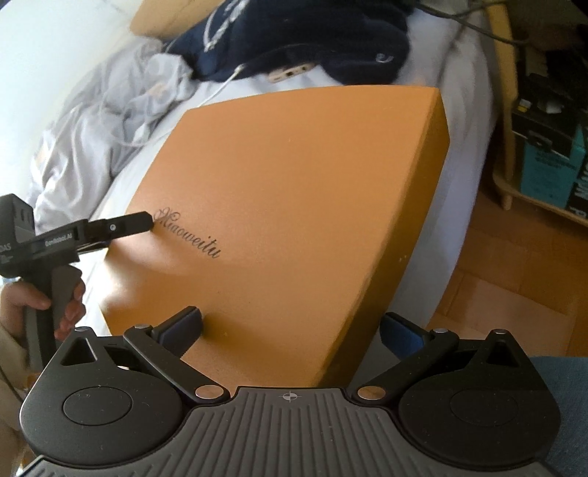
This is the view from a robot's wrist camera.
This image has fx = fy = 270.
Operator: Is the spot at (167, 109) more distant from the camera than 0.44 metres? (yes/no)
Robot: yes
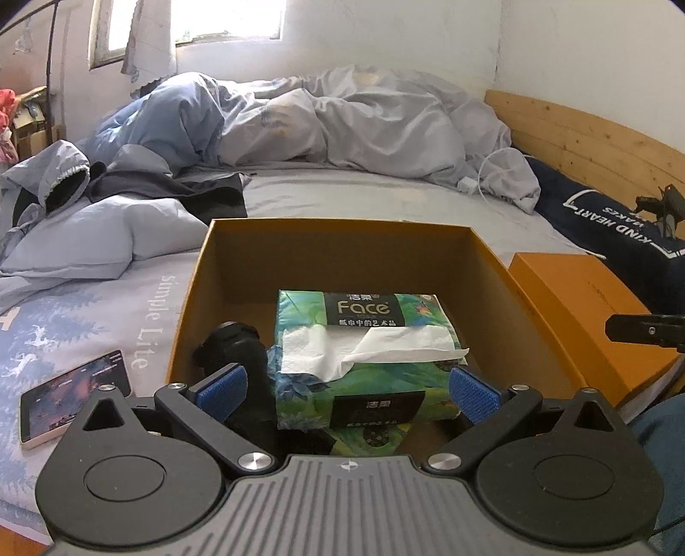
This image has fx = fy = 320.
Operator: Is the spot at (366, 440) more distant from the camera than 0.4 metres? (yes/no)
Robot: no
